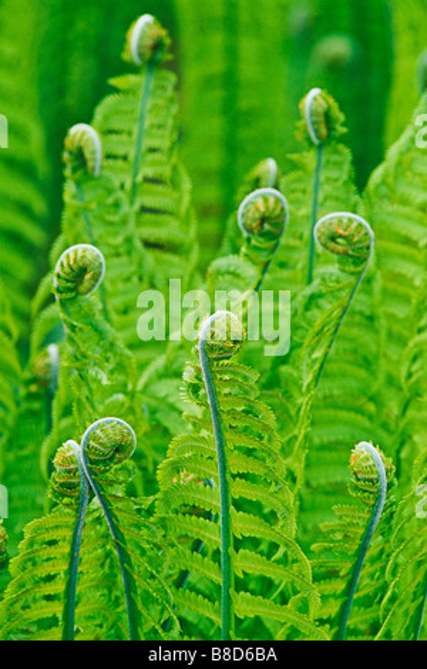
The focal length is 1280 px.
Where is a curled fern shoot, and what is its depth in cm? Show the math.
Pixel: (222, 349)
Opposite edges: (217, 312), (228, 639)
Span in the image = √((228 - 217)² + (639 - 312)²) = 327 px
Real span ≈ 21.3 cm
Distance from the camera = focal length × real span / span in the image = 1280 × 21.3 / 327 = 83.4 cm
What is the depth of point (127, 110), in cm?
117.1
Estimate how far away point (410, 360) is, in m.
1.03
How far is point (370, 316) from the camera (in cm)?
106.7
